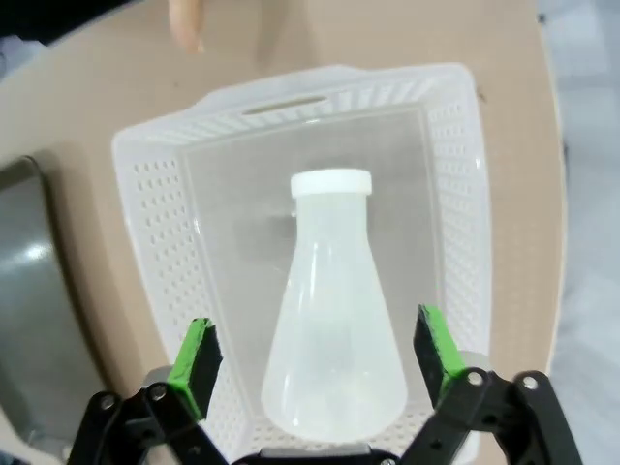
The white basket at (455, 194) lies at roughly 21.3 cm from the camera.
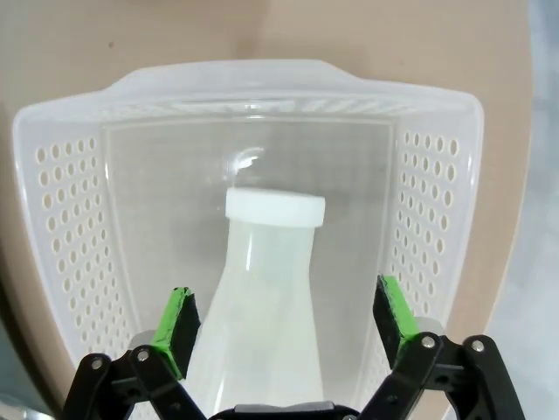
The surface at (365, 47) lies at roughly 16.9 cm from the camera.
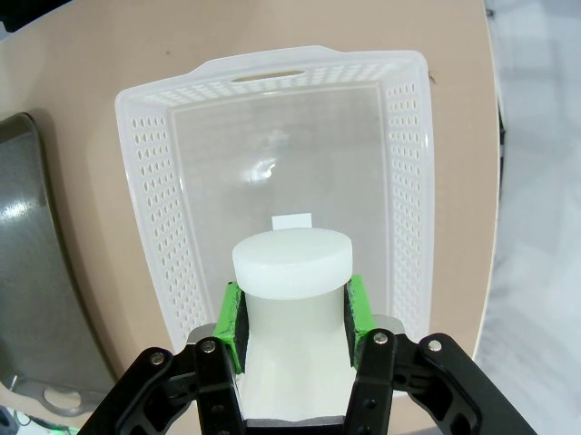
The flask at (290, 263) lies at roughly 12.6 cm from the camera.
